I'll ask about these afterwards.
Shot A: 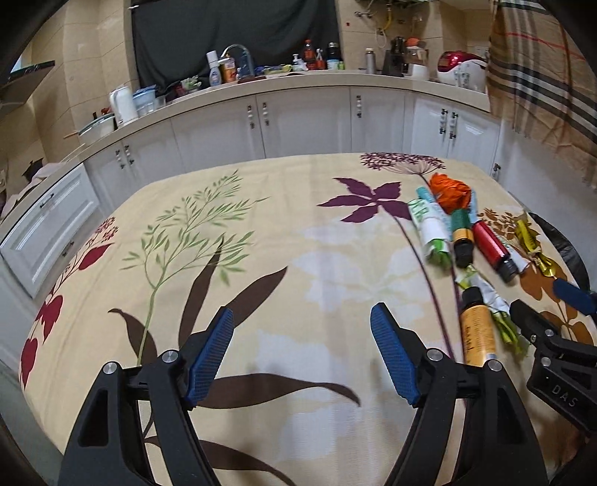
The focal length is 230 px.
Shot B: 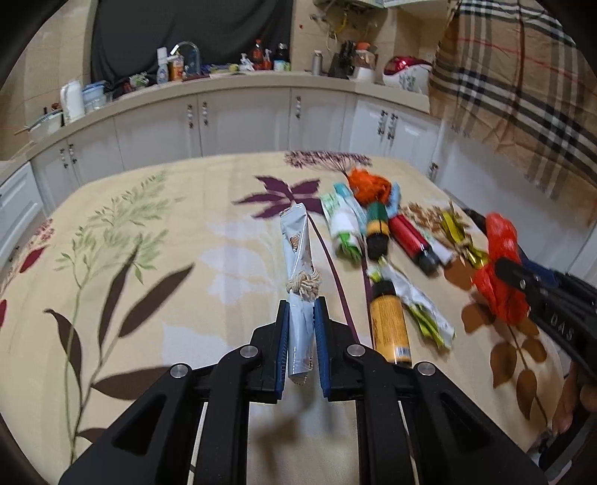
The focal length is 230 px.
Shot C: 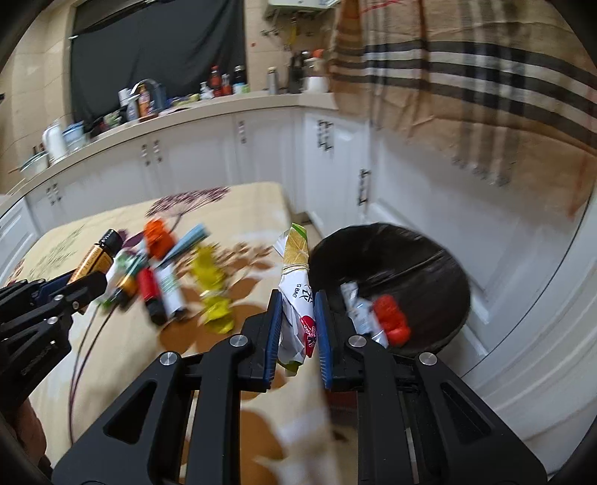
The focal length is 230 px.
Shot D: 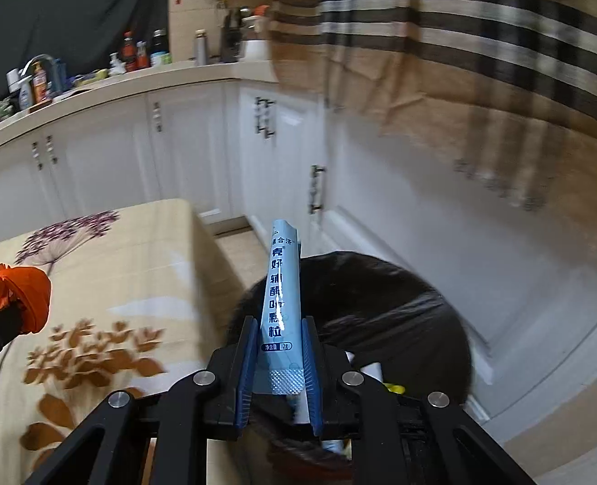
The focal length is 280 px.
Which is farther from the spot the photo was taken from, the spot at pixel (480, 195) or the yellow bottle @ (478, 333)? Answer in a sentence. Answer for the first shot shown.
Between the yellow bottle @ (478, 333) and the spot at pixel (480, 195), the one that lies farther from the camera is the spot at pixel (480, 195).
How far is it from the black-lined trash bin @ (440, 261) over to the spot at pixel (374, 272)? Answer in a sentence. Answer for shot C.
The Euclidean distance from the black-lined trash bin @ (440, 261) to the spot at pixel (374, 272) measures 0.145 metres.
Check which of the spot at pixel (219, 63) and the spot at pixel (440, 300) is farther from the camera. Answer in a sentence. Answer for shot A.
For the spot at pixel (219, 63) versus the spot at pixel (440, 300), the deeper object is the spot at pixel (219, 63).
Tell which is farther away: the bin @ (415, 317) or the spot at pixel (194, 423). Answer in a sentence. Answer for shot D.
Between the spot at pixel (194, 423) and the bin @ (415, 317), the one that lies farther from the camera is the bin @ (415, 317).
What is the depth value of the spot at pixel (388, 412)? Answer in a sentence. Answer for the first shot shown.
The depth of the spot at pixel (388, 412) is 0.105 metres.
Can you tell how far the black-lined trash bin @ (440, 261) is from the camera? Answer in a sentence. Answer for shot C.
The range from the camera to the black-lined trash bin @ (440, 261) is 0.356 metres.
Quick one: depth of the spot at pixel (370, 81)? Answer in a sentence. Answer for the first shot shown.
The picture puts the spot at pixel (370, 81) at a depth of 0.812 metres.
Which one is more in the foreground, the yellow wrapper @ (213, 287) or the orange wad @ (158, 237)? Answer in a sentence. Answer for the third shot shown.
Between the yellow wrapper @ (213, 287) and the orange wad @ (158, 237), the one closer to the camera is the yellow wrapper.
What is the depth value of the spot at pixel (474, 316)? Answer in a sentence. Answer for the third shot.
From where the picture was taken, the spot at pixel (474, 316) is about 0.340 metres away.
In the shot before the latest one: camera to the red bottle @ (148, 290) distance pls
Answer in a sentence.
The distance between the lens and the red bottle @ (148, 290) is 0.190 metres.
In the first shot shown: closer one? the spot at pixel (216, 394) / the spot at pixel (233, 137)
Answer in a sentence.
In the depth comparison of the spot at pixel (216, 394) and the spot at pixel (233, 137), the closer one is the spot at pixel (216, 394).
